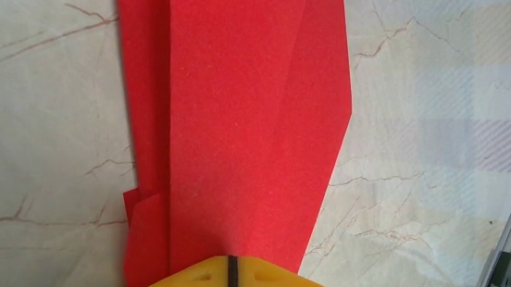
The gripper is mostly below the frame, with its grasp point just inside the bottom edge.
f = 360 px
Q: Work out how far the gripper fingertips are from the red paper near (260, 83). Spell it out.
A: fifty-two millimetres
